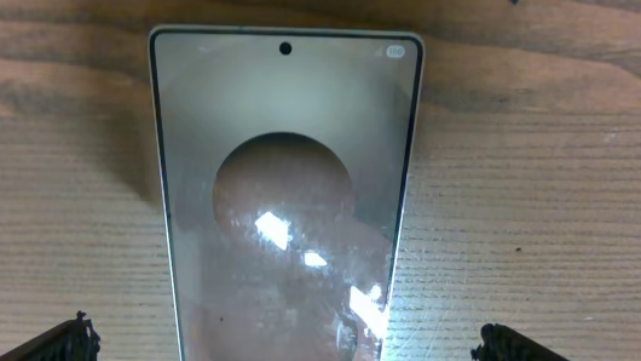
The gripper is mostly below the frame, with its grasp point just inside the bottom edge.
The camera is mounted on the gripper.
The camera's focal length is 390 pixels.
EE-frame delta to the phone at (284, 218) ... left: 0.3cm, up: 1.2cm, forward: 4.3cm
